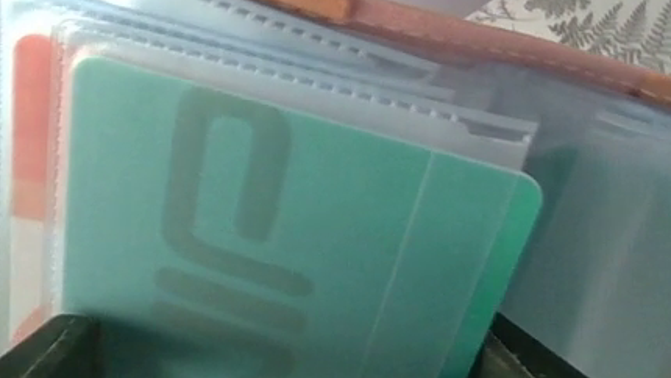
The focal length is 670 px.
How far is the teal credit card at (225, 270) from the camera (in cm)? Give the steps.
True span ≈ 5.5 cm
Opposite edges: (61, 265), (507, 281)
Span in the image = sqrt((507 - 61)^2 + (281 - 265)^2) = 446 px
Depth = focal length * true span / span in the image = 670 * 5.5 / 446 = 8.3 cm
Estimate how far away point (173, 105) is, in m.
0.074
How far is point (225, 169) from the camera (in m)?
0.078
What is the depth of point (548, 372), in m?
0.072
